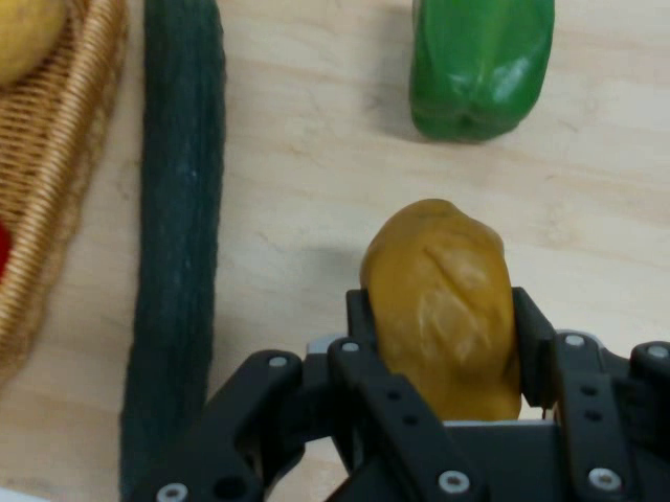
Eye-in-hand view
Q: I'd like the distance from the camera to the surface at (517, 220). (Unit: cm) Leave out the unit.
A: 31.6
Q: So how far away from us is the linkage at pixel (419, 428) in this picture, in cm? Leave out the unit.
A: 10.6
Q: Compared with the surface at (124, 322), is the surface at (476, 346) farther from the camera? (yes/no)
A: No.
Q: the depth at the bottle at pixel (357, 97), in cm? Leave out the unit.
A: Bottle not visible.
